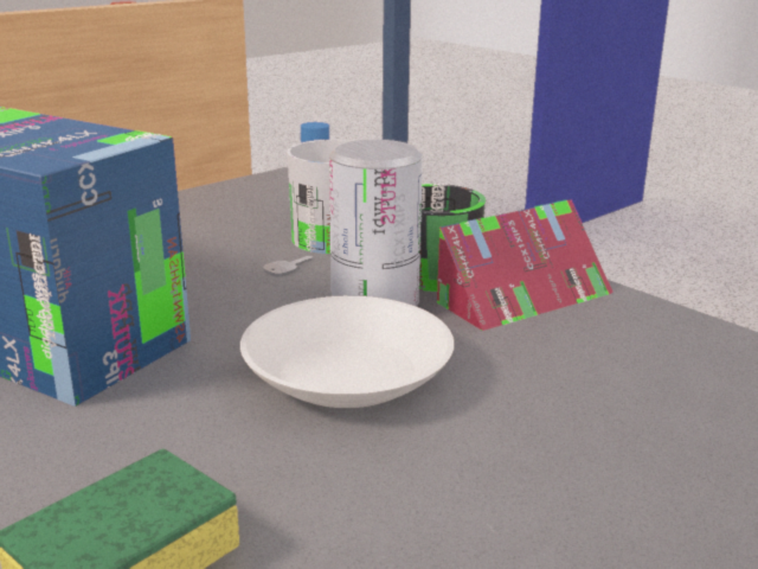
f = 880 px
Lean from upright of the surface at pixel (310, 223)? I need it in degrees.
Approx. 1 degree
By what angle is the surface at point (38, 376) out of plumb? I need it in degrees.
Approx. 0 degrees
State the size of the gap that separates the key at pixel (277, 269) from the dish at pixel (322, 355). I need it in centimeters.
Approx. 10.7 centimetres
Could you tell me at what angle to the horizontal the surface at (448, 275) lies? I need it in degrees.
Approx. 90 degrees
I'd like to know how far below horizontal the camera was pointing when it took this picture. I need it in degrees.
Approx. 23 degrees
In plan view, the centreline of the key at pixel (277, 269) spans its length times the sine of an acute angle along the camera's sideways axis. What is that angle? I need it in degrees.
Approx. 44 degrees
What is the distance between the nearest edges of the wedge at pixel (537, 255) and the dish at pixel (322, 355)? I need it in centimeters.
Approx. 4.9 centimetres
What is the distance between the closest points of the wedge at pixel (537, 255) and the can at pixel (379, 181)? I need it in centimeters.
Approx. 1.5 centimetres
